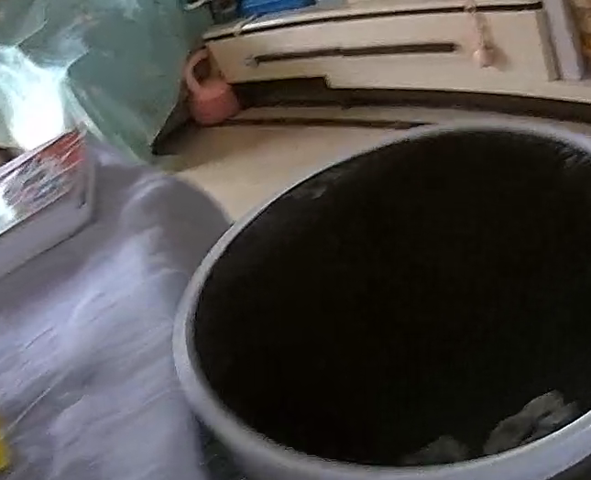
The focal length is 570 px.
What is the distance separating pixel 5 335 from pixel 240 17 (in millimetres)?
1661

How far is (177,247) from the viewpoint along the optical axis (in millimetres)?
330

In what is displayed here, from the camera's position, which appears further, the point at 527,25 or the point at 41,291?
the point at 527,25

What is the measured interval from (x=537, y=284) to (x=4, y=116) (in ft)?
7.327

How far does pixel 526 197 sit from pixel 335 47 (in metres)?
1.353

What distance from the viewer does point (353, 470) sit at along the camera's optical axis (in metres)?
0.139

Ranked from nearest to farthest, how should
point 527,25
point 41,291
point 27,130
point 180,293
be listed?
point 180,293 → point 41,291 → point 527,25 → point 27,130

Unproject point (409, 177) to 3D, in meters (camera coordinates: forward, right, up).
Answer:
(0.283, 0.058, 0.033)

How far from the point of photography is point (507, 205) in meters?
0.265

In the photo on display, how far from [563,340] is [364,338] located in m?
0.104

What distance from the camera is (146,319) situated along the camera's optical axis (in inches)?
10.28

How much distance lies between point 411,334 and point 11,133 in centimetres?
219.4

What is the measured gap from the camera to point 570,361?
254 mm

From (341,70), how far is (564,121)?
2.083 feet

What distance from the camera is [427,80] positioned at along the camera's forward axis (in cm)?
138.8

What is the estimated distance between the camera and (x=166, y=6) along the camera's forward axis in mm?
1763

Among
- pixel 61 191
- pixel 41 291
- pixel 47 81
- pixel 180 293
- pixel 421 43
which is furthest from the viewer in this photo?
pixel 47 81

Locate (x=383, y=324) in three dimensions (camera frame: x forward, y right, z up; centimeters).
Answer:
(29.4, 4.7, -4.3)

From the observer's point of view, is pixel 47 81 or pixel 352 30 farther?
pixel 47 81

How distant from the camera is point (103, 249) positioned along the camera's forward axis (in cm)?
36.2

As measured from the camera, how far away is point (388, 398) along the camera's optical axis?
0.292 meters

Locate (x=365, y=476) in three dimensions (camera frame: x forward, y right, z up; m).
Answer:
(0.137, 0.020, -0.060)

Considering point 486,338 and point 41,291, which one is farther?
point 41,291
